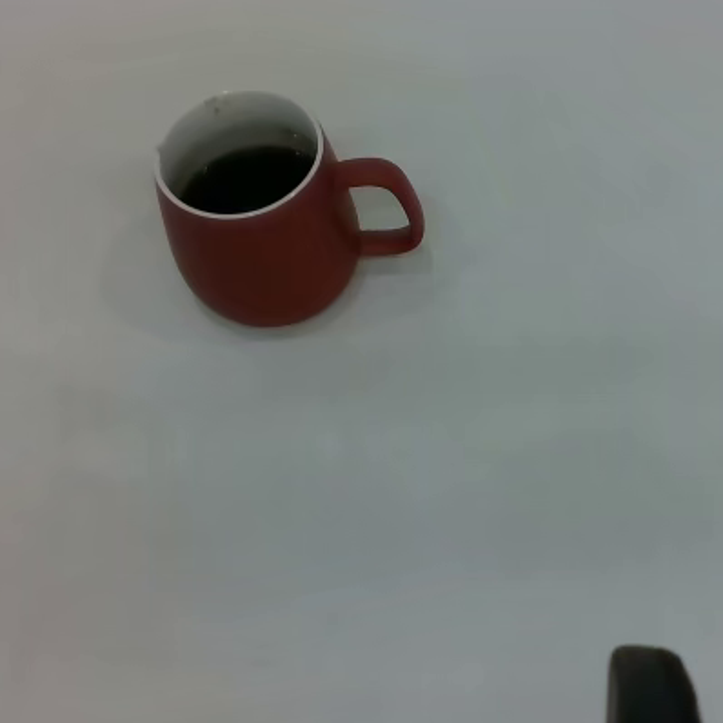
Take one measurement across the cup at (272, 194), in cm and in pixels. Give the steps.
True size ≈ 11.5 cm
Edges: (208, 98), (339, 293)
Size in pixels = √((339 - 208)² + (293 - 98)²) = 235 px
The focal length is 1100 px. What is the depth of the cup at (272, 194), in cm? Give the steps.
Depth = focal length · true size / size in pixels = 1100 · 11.5 / 235 = 53.8 cm
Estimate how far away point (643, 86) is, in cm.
66.2
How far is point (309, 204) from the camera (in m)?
0.516
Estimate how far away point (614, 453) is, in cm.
54.0
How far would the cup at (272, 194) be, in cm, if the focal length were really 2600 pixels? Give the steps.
Depth = focal length · true size / size in pixels = 2600 · 11.5 / 235 = 127.2 cm
